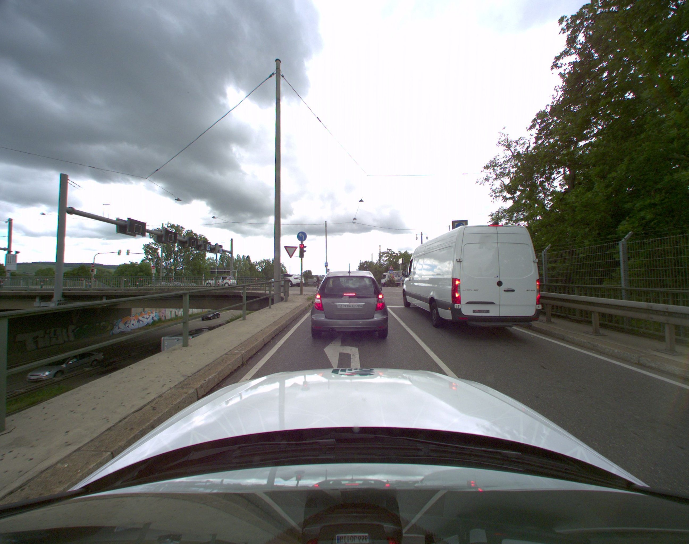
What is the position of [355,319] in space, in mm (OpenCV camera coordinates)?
(136, 1032, 5554)

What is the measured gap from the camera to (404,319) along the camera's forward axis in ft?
27.4

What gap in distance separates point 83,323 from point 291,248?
35.6 meters

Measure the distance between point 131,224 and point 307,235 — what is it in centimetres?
1769

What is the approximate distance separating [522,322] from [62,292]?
25.6 meters

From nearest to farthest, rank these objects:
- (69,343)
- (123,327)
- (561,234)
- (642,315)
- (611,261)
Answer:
(642,315) < (561,234) < (611,261) < (69,343) < (123,327)

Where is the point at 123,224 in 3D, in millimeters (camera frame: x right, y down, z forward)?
(-19056, -3836, 21742)

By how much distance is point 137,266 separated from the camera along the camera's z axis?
5991cm

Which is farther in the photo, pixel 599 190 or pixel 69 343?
pixel 69 343

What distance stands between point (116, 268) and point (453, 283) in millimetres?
76660

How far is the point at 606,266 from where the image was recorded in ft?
41.3

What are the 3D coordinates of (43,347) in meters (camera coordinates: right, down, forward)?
(-33.66, 8.35, 28.34)

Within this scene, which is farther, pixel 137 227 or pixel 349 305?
pixel 137 227

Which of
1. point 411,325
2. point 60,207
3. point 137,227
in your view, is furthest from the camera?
point 137,227

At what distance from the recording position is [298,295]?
15.2 metres

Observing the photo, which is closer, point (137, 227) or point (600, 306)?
point (600, 306)

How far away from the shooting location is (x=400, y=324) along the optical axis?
24.5 ft

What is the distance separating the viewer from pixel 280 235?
12423mm

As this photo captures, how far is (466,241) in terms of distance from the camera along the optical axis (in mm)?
5608

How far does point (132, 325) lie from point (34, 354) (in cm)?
1359

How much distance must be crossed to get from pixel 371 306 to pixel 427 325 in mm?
2564

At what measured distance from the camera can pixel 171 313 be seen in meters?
50.4

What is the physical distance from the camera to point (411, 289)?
9972 mm
